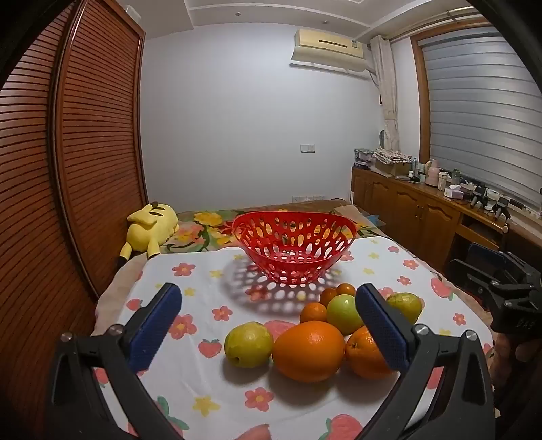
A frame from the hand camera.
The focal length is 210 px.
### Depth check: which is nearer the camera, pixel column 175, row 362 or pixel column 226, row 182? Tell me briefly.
Should be pixel column 175, row 362.

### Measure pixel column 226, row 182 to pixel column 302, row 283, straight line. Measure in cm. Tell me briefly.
Just about 196.8 cm.

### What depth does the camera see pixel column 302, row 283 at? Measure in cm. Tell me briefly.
Depth: 38.1 cm.

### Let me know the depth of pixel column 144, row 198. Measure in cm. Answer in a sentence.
It's roughly 116.3 cm from the lens.

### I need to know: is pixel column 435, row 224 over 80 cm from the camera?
yes

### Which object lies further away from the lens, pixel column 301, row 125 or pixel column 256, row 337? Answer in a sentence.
That's pixel column 301, row 125.

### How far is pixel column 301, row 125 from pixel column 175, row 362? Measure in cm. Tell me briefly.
Around 229.4 cm, point to point.

